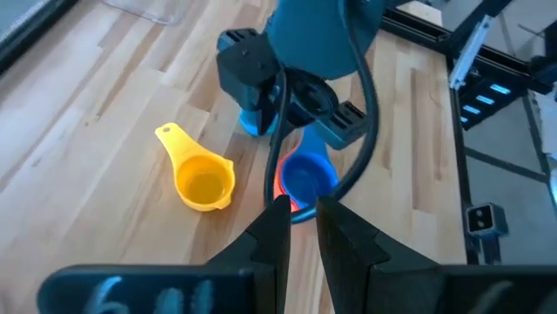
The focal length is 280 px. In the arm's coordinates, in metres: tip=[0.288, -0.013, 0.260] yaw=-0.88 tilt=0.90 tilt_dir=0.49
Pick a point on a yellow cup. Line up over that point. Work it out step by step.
Yellow cup: pixel (204, 171)
Going straight down, the gripper lands at: (235, 285)
Gap right in the image ~ -0.055 m
Gap up in the image ~ 0.139 m
Image right, in the arm's axes = (cos(yaw), sin(yaw)) = (cos(-0.88), sin(-0.88)) = (0.637, -0.771)
Image up, in the arm's axes = (-sin(yaw), cos(yaw)) = (0.771, 0.637)
Move = gap right * image right + gap up * image up = -0.055 * (0.637, -0.771) + 0.139 * (0.771, 0.637) = (0.072, 0.131) m
Goal = tip + move = (0.288, -0.013) + (0.072, 0.131) = (0.360, 0.118) m
Length of the move = sqrt(0.072**2 + 0.131**2) = 0.149 m
Lined up already (within 0.02 m)? 0.149 >= 0.02, so no
